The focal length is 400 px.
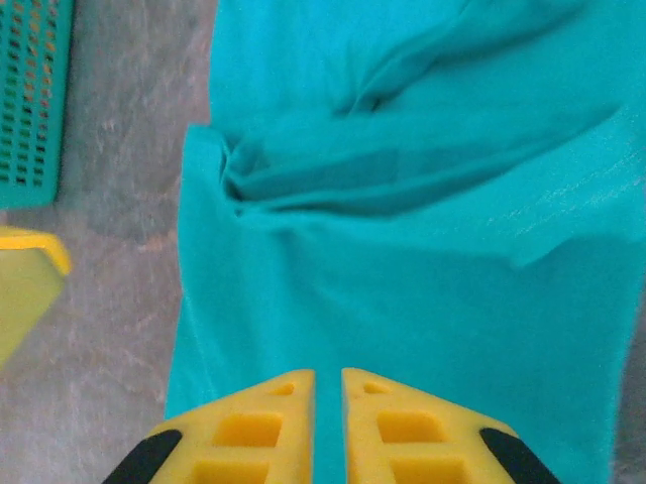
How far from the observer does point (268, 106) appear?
0.182 meters

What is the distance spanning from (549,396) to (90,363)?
33.9 cm

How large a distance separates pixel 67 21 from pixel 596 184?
0.458 m

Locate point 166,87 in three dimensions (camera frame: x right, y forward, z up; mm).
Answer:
(-110, 267, 103)

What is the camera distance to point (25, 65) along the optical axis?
1.131 ft

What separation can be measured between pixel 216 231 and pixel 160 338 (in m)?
0.114

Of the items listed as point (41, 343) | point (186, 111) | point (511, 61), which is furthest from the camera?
point (41, 343)

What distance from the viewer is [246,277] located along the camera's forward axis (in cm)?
17.7

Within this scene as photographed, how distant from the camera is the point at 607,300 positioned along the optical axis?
0.105 meters

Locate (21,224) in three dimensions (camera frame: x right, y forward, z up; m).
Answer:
(-0.359, 0.459, 0.017)

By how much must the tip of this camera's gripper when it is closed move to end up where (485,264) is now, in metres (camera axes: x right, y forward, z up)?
(0.050, 0.032, 0.027)

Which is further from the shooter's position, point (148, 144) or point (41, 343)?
point (41, 343)

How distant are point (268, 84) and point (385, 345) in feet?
0.422

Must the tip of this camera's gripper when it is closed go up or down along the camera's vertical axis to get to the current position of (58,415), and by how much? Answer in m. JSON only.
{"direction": "down", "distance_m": 0.129}

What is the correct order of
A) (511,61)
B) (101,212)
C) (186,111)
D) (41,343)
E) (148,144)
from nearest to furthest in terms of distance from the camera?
(511,61)
(186,111)
(148,144)
(101,212)
(41,343)

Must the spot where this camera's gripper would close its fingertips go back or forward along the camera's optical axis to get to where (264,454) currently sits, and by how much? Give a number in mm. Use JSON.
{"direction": "back", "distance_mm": 36}

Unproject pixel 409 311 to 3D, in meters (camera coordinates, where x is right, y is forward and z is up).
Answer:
(0.029, 0.140, -0.026)

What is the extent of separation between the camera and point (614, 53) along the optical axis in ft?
0.350

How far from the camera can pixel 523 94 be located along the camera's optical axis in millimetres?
122

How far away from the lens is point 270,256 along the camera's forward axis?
172mm

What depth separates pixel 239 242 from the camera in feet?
0.576

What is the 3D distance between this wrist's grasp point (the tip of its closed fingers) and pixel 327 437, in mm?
74

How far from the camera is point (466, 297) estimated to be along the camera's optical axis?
12.9cm

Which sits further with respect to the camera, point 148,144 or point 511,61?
point 148,144

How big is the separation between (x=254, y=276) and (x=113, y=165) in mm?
208

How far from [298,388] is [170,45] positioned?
26.8 cm

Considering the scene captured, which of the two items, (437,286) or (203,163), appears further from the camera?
(203,163)
